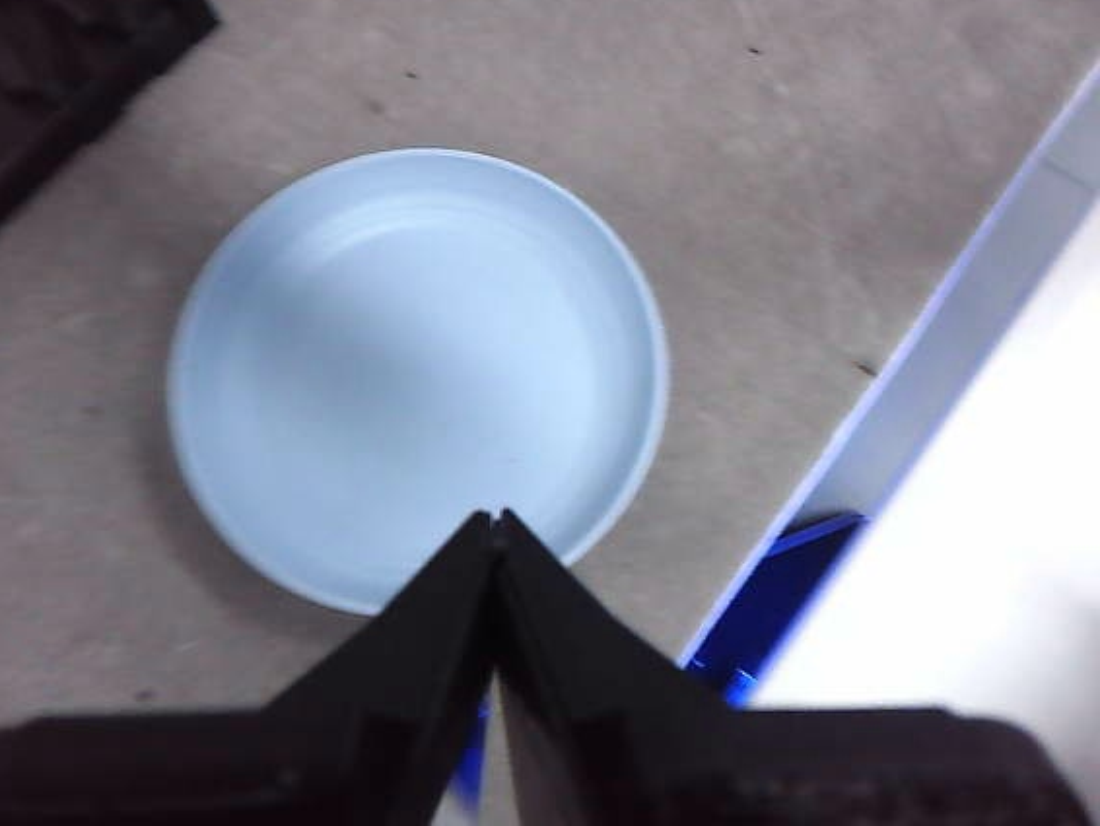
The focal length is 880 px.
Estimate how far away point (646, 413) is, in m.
0.35
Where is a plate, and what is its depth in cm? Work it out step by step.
Location: (420, 344)
Edges: (173, 434), (657, 310)
Apparent span = √((657 - 173)² + (434 - 310)²) = 500 px
Physical span ≈ 20.4 cm
Depth = focal length × physical span / apparent span = 880 × 20.4 / 500 = 35.9 cm
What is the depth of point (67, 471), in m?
0.38
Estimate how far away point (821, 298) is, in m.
0.38
